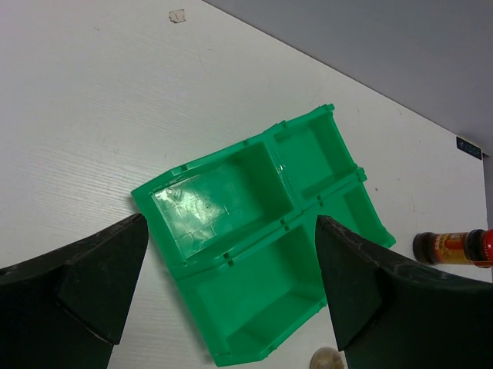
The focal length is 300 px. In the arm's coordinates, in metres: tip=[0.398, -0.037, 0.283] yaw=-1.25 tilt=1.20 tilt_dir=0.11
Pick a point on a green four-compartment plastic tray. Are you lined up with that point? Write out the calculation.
Green four-compartment plastic tray: at (232, 214)
Going straight down, the gripper lands at: (139, 248)
Error right in the image: about 0.125 m
Error up in the image: about 0.051 m
Image right, in the arm's axes = (cos(yaw), sin(yaw)) = (cos(-1.25), sin(-1.25)) = (0.315, -0.949)
Image up, in the arm's axes = (-sin(yaw), cos(yaw)) = (0.949, 0.315)
Move = error right * image right + error up * image up = 0.125 * (0.315, -0.949) + 0.051 * (0.949, 0.315) = (0.088, -0.103) m
Goal = tip + move = (0.398, -0.037) + (0.088, -0.103) = (0.486, -0.140) m
Length of the move = sqrt(0.088^2 + (-0.103)^2) = 0.135 m
Lined up (within 0.02 m)? 0.135 >= 0.02, so no
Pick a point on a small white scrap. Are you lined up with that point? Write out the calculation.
Small white scrap: at (177, 15)
Going straight down, the gripper lands at: (139, 248)
Error right in the image: about 0.023 m
Error up in the image: about 0.353 m
Image right, in the arm's axes = (cos(yaw), sin(yaw)) = (cos(-1.25), sin(-1.25)) = (0.315, -0.949)
Image up, in the arm's axes = (-sin(yaw), cos(yaw)) = (0.949, 0.315)
Move = error right * image right + error up * image up = 0.023 * (0.315, -0.949) + 0.353 * (0.949, 0.315) = (0.342, 0.089) m
Goal = tip + move = (0.398, -0.037) + (0.342, 0.089) = (0.740, 0.052) m
Length of the move = sqrt(0.342^2 + 0.089^2) = 0.353 m
Lined up (within 0.02 m)? 0.353 >= 0.02, so no
